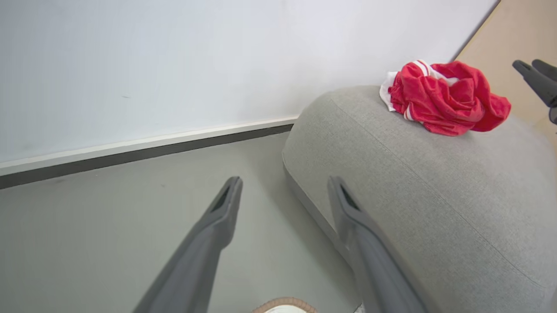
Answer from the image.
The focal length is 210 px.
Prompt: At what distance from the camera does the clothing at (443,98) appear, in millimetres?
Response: 400

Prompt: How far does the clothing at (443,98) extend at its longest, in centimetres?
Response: 21.8

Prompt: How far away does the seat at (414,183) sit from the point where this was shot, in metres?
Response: 0.363

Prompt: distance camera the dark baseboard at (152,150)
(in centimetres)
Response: 59.6

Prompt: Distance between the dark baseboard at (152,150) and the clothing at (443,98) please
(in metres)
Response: 0.711

